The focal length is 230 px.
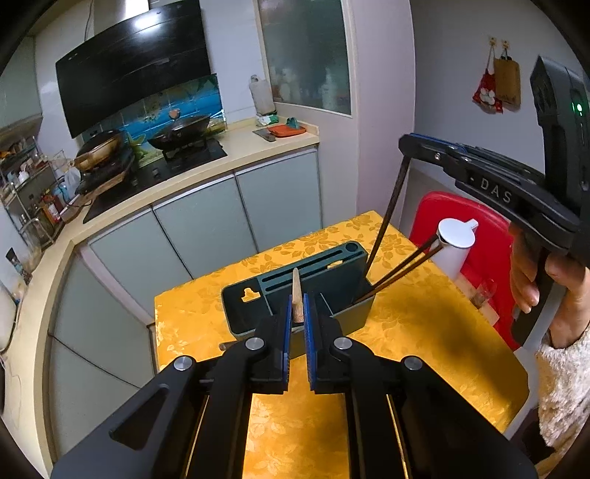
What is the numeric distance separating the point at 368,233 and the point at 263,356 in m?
0.56

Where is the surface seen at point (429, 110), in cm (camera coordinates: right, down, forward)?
(123.4, -122.3, 153.3)

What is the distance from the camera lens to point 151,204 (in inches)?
29.99

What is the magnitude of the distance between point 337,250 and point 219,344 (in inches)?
11.39

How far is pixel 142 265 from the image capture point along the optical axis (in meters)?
0.89

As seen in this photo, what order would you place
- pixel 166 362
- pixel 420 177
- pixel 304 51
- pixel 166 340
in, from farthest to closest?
pixel 420 177 → pixel 304 51 → pixel 166 340 → pixel 166 362

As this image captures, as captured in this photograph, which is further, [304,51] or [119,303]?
[119,303]

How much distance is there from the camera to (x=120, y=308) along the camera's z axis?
90.2 centimetres

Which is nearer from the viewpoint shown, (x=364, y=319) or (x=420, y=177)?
(x=364, y=319)

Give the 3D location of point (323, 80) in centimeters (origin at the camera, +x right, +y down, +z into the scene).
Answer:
(11.3, -63.5, 70.9)

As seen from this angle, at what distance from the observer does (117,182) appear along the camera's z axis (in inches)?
27.91

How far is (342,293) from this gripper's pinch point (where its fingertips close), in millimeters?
251

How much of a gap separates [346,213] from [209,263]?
0.69 meters

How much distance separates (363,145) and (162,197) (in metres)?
0.78

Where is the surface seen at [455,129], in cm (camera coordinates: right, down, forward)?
(138.1, -98.9, 138.9)

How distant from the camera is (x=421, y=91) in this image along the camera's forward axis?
4.884 ft

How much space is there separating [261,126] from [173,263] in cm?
88.4

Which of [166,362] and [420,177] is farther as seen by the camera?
[420,177]

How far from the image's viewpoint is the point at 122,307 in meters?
0.93

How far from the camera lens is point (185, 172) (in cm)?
81.3

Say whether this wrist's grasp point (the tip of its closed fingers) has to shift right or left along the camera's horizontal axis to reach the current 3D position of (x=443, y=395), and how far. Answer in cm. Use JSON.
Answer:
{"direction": "right", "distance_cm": 4.7}

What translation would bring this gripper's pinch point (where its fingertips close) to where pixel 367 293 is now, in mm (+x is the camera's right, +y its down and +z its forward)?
(114, 40, 205)

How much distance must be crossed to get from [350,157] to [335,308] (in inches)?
24.02

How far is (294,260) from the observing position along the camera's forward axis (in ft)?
1.79

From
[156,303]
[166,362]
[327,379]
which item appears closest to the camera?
[327,379]

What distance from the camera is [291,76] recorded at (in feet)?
2.94

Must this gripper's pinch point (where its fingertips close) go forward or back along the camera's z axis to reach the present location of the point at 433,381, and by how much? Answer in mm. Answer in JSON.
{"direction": "back", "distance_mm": 77}
